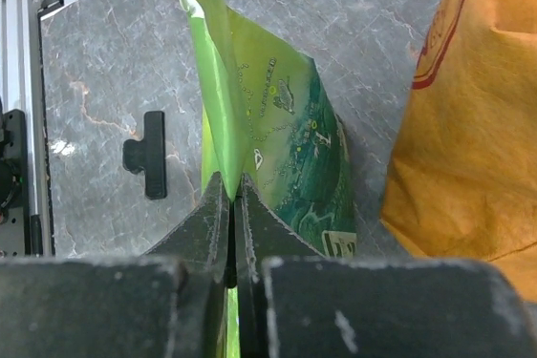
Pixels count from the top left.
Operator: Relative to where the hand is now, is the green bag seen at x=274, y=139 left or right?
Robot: Easy: right.
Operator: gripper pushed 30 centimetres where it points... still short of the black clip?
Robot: no
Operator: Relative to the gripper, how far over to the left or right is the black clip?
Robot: Roughly 10.2 centimetres left for the black clip.
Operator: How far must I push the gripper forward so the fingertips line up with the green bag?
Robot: Around 5.6 centimetres to go.
